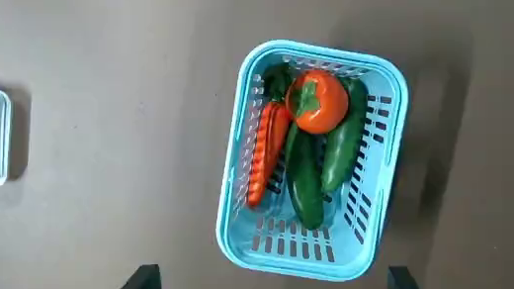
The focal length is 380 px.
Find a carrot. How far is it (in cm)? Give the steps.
Location: (275, 116)
Endpoints: (251, 206), (279, 103)
Span in the image = sqrt((279 - 251)^2 + (206 - 103)^2) = 107 px
Actual span ≈ 16.7 cm
Distance = focal length * actual span / span in the image = 380 * 16.7 / 107 = 59.3 cm
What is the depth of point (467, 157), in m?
0.614
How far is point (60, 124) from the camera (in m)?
0.587
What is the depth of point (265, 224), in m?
0.569
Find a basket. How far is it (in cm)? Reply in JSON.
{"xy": [264, 238], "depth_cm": 52.8}
